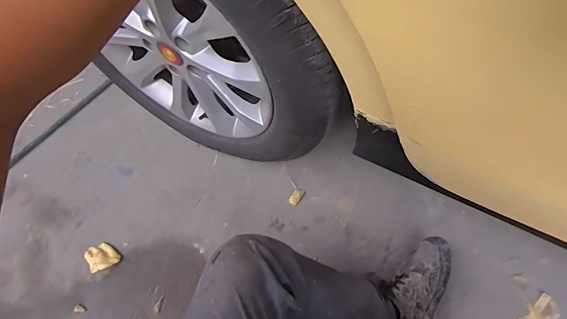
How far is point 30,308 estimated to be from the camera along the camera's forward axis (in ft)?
2.632

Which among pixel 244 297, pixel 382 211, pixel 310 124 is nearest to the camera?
pixel 244 297

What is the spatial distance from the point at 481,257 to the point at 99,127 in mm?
1011

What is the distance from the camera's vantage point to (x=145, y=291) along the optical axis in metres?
0.820

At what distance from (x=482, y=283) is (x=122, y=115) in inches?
38.67

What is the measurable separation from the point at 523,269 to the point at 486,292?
102mm

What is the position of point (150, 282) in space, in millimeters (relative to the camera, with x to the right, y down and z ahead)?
(-297, 275, 829)

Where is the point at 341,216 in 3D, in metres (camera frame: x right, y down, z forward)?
(0.139, 0.136, 0.895)

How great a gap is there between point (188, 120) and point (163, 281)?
372 mm

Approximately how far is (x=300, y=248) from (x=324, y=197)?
139 mm

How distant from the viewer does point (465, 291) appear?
32.64 inches

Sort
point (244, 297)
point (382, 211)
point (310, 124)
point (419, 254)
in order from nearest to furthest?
1. point (244, 297)
2. point (310, 124)
3. point (419, 254)
4. point (382, 211)

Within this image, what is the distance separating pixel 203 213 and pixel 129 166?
0.238 metres

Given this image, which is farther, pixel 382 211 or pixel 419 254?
pixel 382 211

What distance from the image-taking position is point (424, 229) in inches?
34.57

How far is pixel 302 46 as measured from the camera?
0.505 metres

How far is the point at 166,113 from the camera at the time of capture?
917mm

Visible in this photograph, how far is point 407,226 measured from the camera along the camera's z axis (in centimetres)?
87.9

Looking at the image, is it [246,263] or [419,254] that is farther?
[419,254]

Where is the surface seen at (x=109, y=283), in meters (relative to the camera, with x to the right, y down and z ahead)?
(-0.386, 0.276, 0.825)

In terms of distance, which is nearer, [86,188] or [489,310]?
[489,310]

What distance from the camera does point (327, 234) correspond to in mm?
878

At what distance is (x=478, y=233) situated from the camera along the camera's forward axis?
0.875 meters
